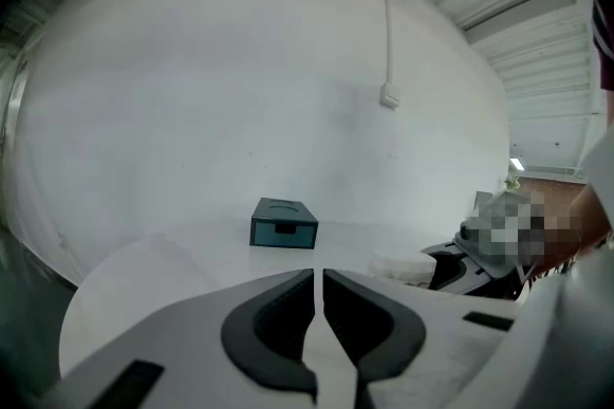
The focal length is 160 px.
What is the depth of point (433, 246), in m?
0.198
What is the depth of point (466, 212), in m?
0.934
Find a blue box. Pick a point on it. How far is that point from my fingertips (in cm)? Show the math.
Where the fingertips would meet: pixel (329, 266), depth ≈ 11.0 cm
Blue box: pixel (280, 223), depth ≈ 34.3 cm
Ahead = object depth − fingertip depth = 34.3 − 11.0 = 23.3 cm
Right of the fingertips ≈ -9.1 cm
Down from the fingertips ≈ 1.3 cm
Total distance = √(ahead² + right² + down²) = √(23.3² + (-9.1)² + 1.3²) = 25.0 cm
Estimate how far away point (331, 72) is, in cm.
55.4
